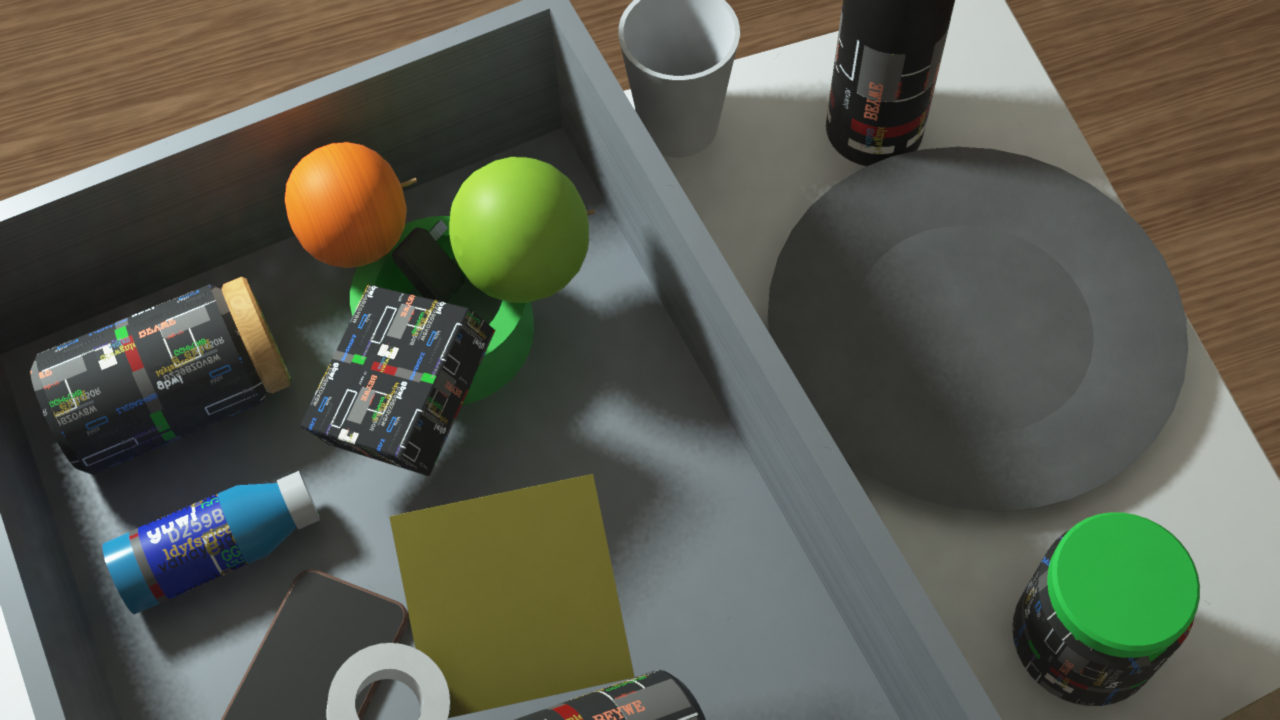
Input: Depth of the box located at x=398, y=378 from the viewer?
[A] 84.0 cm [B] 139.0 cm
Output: [A] 84.0 cm
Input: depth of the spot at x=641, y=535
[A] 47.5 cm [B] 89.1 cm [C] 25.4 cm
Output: [B] 89.1 cm
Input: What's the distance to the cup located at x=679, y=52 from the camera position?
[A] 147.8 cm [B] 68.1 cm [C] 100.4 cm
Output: [C] 100.4 cm
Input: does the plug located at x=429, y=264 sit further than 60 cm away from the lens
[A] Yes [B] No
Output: [A] Yes
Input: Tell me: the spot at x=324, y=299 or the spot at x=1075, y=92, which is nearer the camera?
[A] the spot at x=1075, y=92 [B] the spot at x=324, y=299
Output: [B] the spot at x=324, y=299
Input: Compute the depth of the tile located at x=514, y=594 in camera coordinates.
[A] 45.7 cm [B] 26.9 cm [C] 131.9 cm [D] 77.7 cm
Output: [D] 77.7 cm
